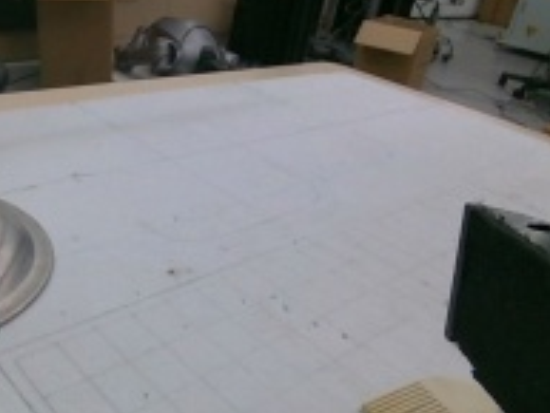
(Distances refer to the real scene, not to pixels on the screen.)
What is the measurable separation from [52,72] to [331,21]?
201.9cm

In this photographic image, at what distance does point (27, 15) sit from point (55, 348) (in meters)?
2.76

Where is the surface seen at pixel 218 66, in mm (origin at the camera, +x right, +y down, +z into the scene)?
(-251, -599, 2659)

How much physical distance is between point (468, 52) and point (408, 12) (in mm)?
988

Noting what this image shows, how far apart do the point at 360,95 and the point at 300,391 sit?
0.50 m

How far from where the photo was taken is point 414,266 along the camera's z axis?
37.7 centimetres

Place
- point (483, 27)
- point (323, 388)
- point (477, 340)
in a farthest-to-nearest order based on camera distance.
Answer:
1. point (483, 27)
2. point (323, 388)
3. point (477, 340)

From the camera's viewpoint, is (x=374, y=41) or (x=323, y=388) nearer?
(x=323, y=388)

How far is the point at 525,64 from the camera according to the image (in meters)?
4.47

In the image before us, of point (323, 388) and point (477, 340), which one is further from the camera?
point (323, 388)

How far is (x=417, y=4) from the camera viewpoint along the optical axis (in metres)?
4.30

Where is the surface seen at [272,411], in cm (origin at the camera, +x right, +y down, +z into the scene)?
(-0.2, 8.0, 24.3)

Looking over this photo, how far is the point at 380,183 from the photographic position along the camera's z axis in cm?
48.2

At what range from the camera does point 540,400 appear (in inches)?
3.31

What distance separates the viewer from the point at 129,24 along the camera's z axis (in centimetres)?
294.1

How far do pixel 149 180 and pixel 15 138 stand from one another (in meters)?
0.11

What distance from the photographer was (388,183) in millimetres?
486

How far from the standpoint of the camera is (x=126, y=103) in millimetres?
533

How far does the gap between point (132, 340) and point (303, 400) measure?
0.247ft

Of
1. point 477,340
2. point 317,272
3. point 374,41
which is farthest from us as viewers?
point 374,41

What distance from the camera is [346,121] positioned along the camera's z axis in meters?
0.61

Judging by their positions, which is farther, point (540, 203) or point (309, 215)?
point (540, 203)

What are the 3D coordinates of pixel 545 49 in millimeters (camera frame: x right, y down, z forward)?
(1649, -977, 4203)
